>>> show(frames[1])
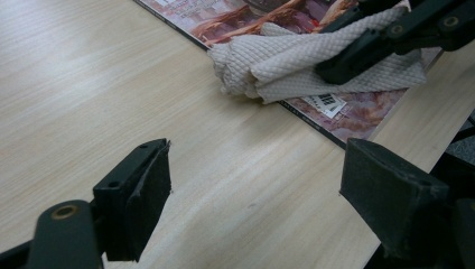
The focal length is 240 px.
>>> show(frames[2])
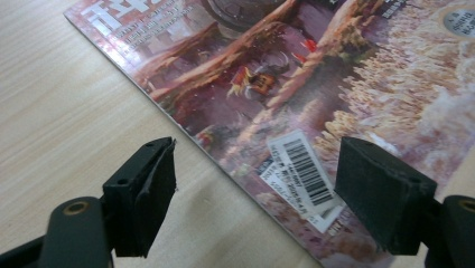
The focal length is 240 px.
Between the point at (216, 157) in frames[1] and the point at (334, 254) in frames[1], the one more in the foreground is the point at (334, 254) in frames[1].
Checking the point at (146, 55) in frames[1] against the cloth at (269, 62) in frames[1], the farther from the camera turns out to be the point at (146, 55) in frames[1].
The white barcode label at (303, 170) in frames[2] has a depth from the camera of 118 millimeters.
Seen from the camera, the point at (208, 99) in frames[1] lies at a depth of 174 millimeters.
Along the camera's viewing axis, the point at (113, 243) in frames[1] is 66 millimeters out.
